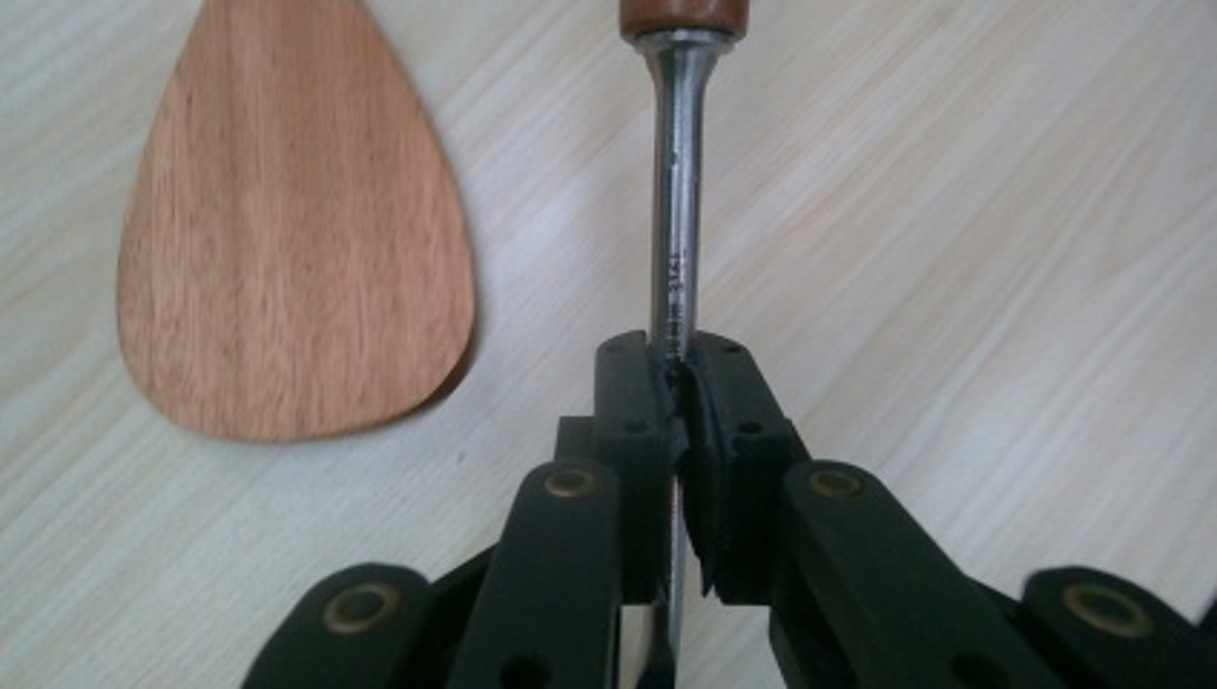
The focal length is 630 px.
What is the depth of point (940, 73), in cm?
16.8
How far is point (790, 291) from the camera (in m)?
0.156
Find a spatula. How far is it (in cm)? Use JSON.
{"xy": [294, 233], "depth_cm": 14.0}
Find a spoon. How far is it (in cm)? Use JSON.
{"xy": [675, 216], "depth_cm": 9.0}
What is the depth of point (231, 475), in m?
0.139
